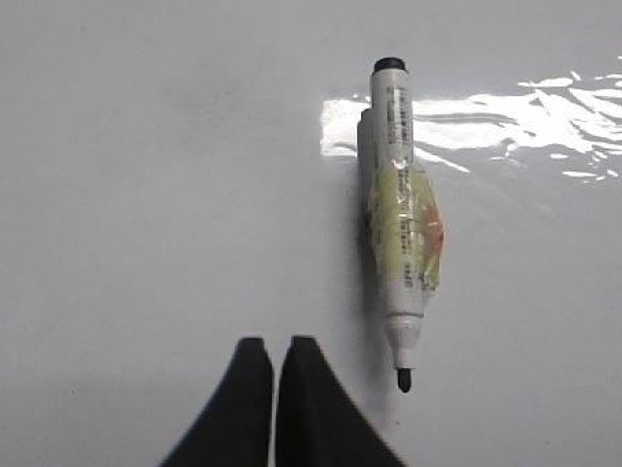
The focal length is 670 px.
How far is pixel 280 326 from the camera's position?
263 millimetres

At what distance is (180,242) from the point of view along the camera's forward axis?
27.1cm

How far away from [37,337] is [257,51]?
15.2cm

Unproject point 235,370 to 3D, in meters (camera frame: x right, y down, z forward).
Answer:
(-0.011, 0.020, 0.099)

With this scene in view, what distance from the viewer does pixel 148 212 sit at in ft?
0.90

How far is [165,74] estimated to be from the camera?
295 millimetres

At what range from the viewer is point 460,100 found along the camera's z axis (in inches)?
11.81

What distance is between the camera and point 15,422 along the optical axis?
24.5 centimetres

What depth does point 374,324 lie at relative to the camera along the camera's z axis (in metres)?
0.27

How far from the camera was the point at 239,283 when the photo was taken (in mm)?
267

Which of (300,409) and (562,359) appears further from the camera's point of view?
(562,359)

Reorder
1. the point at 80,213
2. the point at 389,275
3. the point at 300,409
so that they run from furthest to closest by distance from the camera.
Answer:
the point at 80,213 → the point at 389,275 → the point at 300,409

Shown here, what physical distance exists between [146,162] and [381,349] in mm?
122

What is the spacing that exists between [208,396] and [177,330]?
27 mm

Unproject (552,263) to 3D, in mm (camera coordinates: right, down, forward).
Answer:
(96, 11, 279)

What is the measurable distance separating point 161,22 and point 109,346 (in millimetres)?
148

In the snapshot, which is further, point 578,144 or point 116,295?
point 578,144

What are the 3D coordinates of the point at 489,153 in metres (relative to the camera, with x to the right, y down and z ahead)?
(0.076, -0.034, 0.293)

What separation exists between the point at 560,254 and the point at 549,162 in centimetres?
4.1

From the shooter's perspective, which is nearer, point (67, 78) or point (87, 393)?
point (87, 393)

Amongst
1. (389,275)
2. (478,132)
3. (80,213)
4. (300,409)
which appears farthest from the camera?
(478,132)

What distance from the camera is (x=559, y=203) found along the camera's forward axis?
28.8 centimetres

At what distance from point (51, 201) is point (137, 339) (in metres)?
0.07
